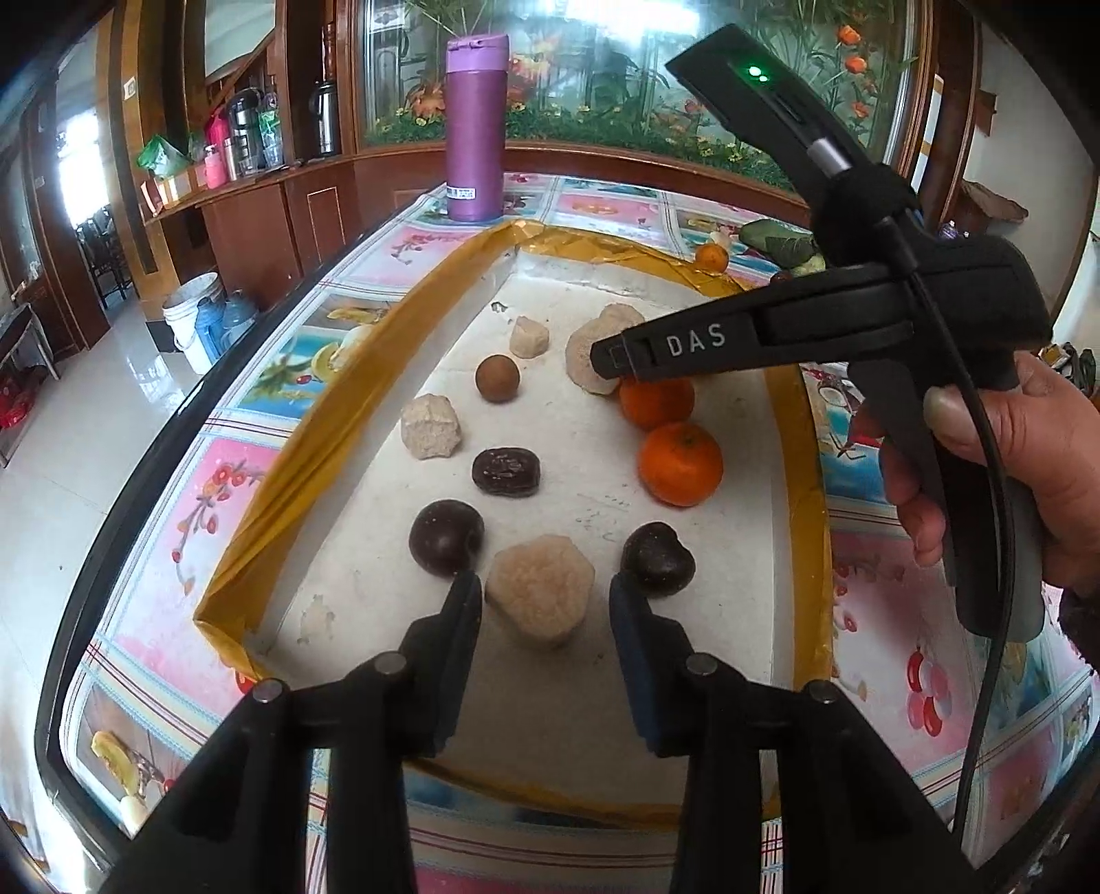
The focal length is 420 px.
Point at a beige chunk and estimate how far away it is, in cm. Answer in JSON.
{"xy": [539, 599], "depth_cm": 11.3}
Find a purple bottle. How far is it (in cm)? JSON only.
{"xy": [475, 124], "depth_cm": 30.7}
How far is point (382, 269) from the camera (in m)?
0.30
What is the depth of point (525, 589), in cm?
11.4
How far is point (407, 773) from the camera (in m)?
0.10
